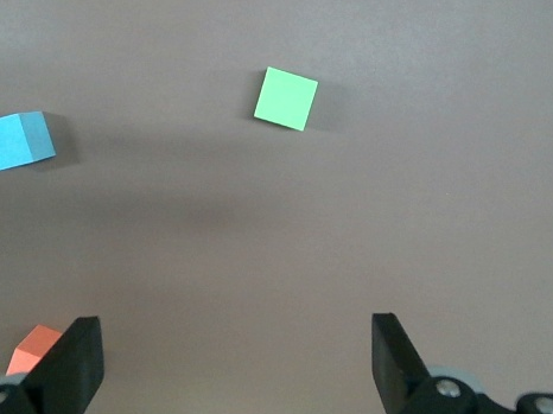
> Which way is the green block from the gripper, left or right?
Right
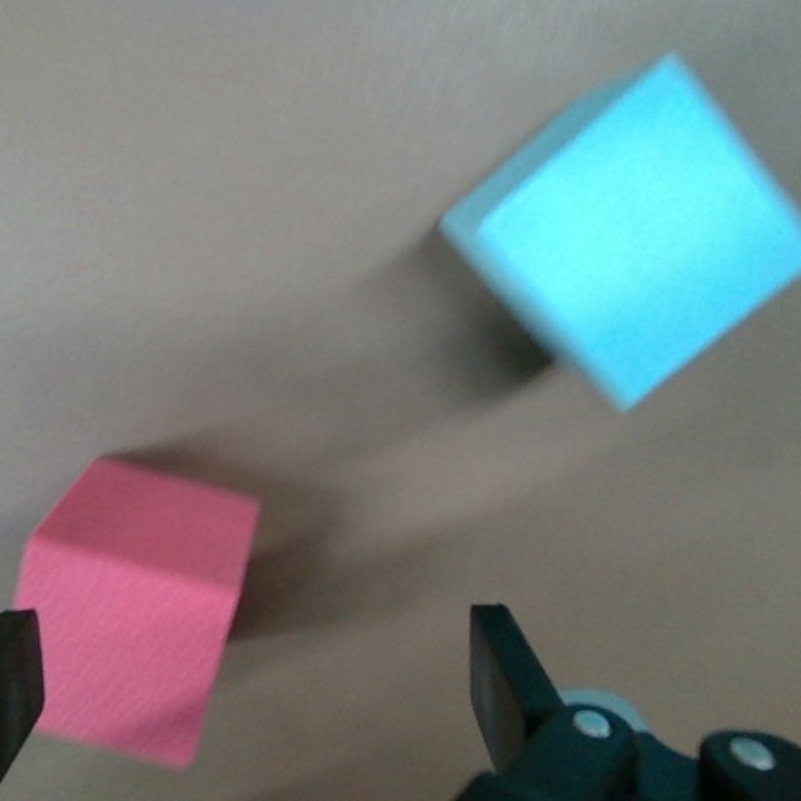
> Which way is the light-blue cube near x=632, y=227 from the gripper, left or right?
Right
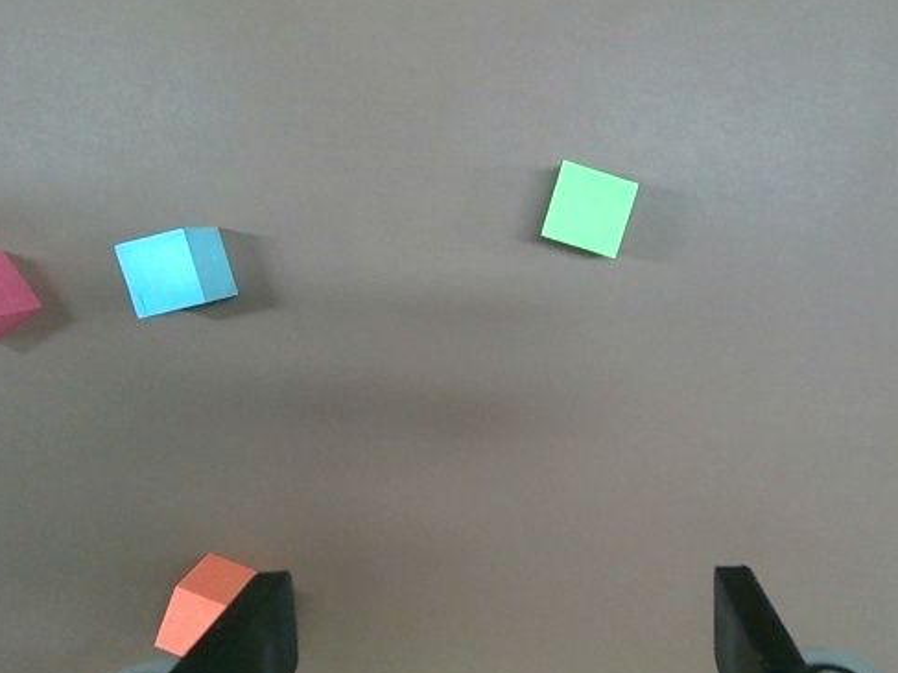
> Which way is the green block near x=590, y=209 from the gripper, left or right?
Right
